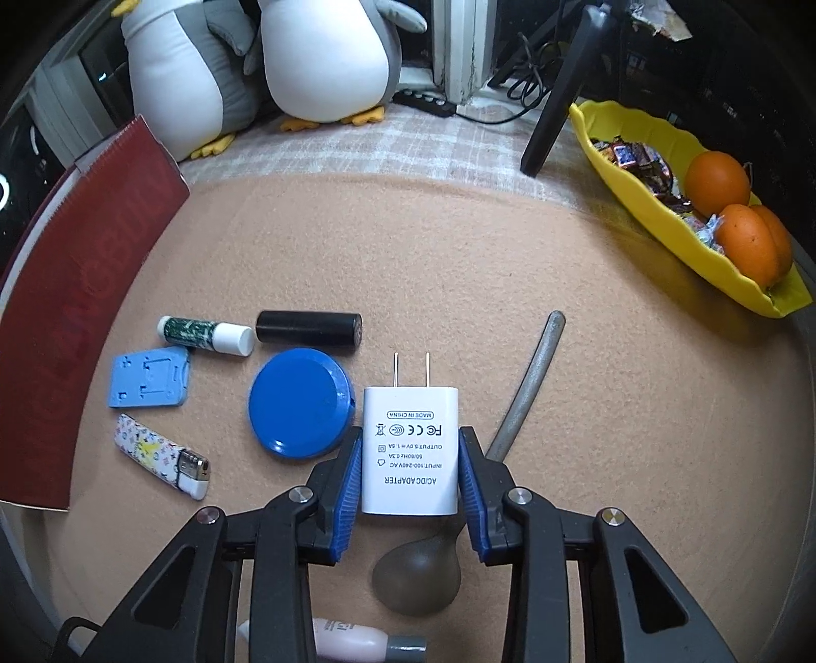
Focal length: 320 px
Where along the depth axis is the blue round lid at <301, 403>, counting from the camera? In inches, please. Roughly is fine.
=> 5 inches.
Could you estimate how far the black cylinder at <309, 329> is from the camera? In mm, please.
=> It's 139 millimeters away.
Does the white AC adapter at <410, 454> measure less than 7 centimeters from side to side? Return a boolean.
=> True
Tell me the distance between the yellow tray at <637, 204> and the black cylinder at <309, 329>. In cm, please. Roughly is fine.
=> Looks like 20 centimeters.
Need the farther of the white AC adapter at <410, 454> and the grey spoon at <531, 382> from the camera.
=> Looks like the grey spoon.
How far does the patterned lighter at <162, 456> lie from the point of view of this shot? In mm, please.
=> I'd estimate 122 millimeters.
